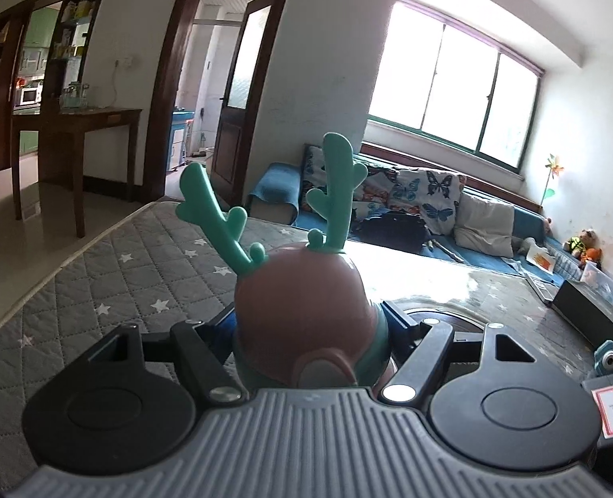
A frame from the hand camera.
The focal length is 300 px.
[request] I'd like the distance from the camera to the spot at 522,329. Use cm. A rough figure will do.
[reply] 49
[request] depth from camera for the spot at 213,235
Use cm. A rough figure will do.
[reply] 11
[request] The spot at 398,178 or the spot at 213,120, which one's closer?
[reply] spot at 398,178
[request] The spot at 398,178 from the spot at 522,329, distance, in cm? A rough figure will do.
[reply] 168
[request] Depth estimate for the spot at 131,150, please. Use cm. A rough figure will do.
[reply] 214
[request] distance camera the spot at 559,134
Use cm. A rough figure will do.
[reply] 222
[request] From where this photo was taken, how far away is the spot at 498,228, in cm? A rough figure will do.
[reply] 213
